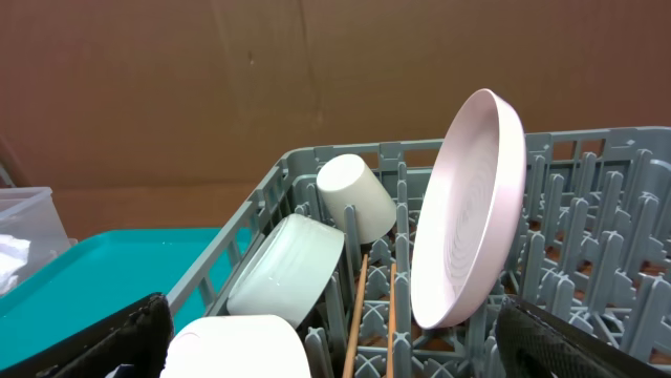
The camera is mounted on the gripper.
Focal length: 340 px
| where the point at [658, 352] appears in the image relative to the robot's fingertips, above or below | Below |
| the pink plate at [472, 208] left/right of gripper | Right |
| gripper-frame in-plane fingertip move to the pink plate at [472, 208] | 11.2cm to the right and 5.9cm down |
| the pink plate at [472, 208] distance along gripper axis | 17.3cm |
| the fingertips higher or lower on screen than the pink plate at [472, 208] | Lower |
